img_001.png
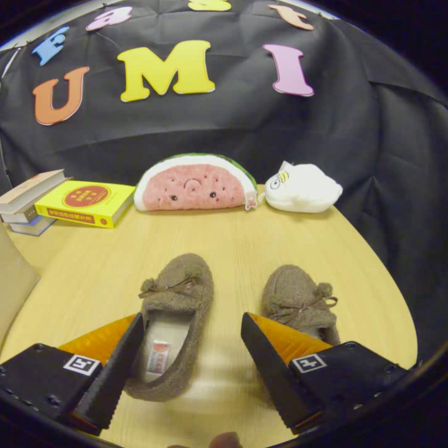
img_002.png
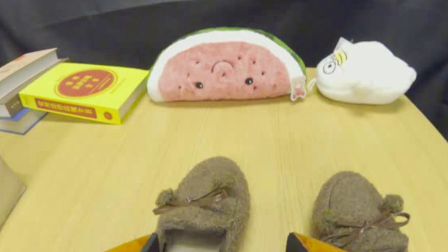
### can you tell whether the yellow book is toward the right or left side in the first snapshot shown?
Left.

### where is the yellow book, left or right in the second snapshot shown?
Left.

